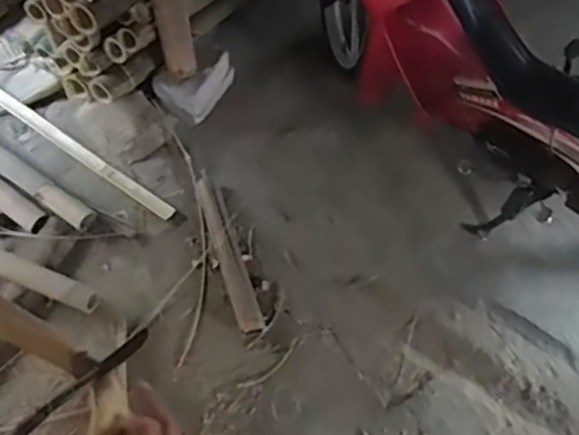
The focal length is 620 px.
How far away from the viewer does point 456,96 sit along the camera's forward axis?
1449mm

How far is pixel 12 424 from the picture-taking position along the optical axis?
4.800 feet

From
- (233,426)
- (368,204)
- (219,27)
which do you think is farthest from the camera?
(219,27)

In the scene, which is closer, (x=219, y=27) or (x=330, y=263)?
(x=330, y=263)

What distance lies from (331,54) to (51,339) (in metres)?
1.029

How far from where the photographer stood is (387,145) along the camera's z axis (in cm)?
162.8

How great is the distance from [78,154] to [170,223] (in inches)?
13.67

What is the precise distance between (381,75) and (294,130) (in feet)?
0.933

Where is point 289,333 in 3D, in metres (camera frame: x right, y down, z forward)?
(0.001, 0.278, 1.565)

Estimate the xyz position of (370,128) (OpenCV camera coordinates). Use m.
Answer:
(0.218, -0.242, 1.645)

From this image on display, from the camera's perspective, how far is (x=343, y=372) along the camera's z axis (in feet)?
5.035

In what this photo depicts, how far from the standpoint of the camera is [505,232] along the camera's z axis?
1.624 metres

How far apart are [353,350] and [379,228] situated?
0.311 meters

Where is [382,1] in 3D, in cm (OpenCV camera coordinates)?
(18.2, -42.1, 116.2)

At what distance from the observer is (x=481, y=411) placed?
1.520 metres

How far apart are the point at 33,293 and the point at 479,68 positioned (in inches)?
46.40

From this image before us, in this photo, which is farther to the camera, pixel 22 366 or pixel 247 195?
pixel 247 195

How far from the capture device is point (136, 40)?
4.903ft

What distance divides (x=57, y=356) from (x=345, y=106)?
93.1cm

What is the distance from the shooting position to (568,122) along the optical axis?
4.285 ft

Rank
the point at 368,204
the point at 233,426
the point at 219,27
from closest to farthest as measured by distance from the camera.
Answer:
1. the point at 233,426
2. the point at 368,204
3. the point at 219,27

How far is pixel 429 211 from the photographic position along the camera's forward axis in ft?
5.402
